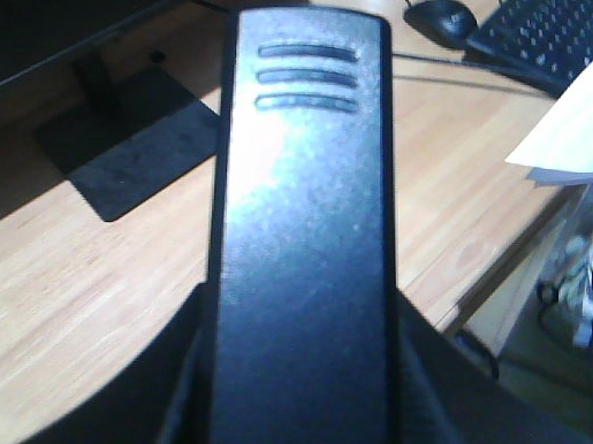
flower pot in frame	No
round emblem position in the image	Not in frame
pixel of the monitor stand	(130,157)
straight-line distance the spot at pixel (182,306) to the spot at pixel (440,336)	1.8 in
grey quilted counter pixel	No grey quilted counter visible
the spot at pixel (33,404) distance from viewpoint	18.9 in
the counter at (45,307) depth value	20.9 in
